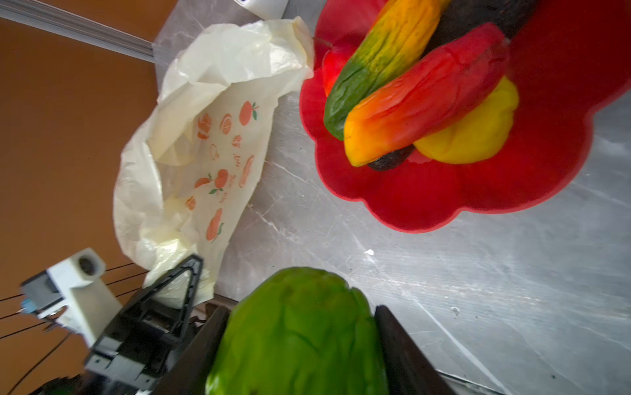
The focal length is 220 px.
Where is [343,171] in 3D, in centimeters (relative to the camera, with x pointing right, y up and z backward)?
(4.3, 2.2, -26.3)

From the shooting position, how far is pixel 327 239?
32.9 centimetres

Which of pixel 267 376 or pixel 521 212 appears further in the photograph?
pixel 521 212

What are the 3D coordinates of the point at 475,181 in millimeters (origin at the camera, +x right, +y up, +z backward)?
(144, 8, -190)

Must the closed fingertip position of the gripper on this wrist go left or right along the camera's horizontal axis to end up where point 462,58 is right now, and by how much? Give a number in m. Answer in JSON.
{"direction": "right", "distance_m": 0.086}

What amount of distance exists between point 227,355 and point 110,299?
263 millimetres

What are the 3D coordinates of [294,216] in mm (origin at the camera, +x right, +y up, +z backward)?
(-22, -39, -368)

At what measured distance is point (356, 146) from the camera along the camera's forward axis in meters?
0.188

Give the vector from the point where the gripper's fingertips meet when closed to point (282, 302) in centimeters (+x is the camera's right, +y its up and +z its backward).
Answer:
(-0.8, 1.4, 1.8)

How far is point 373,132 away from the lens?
0.552 feet

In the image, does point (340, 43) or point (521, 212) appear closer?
point (521, 212)

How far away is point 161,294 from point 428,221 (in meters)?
0.284

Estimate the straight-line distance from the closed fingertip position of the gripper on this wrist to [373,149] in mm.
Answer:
127

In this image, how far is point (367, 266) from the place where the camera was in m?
0.291

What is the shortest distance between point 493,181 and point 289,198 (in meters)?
0.267

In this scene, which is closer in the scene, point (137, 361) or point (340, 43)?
point (137, 361)

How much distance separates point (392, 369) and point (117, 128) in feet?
2.839

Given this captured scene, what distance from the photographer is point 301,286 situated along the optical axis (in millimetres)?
83

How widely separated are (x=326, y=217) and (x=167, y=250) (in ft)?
0.656

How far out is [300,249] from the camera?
0.365 metres

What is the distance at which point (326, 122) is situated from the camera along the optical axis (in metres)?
0.222

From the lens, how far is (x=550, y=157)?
0.152 meters

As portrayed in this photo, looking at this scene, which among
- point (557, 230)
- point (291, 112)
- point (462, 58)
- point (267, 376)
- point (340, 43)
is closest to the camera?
point (267, 376)

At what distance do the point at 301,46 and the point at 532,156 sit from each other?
0.205 meters

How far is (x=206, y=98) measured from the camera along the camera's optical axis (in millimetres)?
280

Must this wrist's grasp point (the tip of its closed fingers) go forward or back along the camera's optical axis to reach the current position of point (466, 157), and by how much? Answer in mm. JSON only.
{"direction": "forward", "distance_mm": 72}

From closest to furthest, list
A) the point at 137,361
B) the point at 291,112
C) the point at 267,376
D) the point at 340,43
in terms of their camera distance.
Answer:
the point at 267,376, the point at 137,361, the point at 340,43, the point at 291,112
